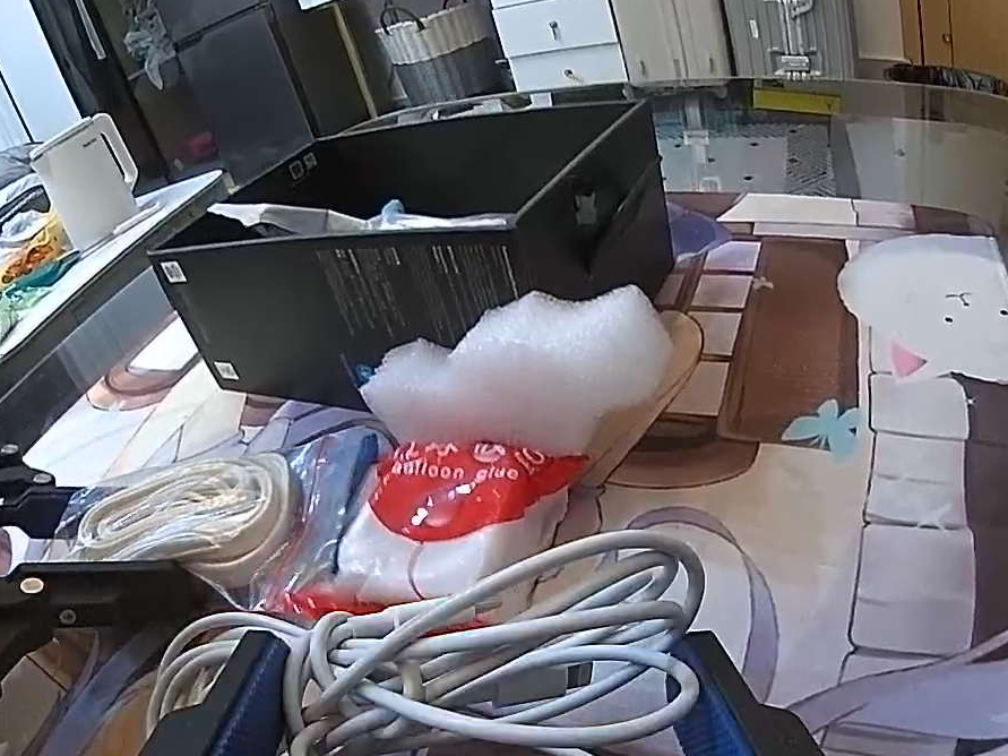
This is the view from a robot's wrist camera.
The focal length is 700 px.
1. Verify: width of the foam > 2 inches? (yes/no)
no
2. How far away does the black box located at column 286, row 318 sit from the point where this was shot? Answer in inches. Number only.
9.5
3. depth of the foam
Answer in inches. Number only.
6.6
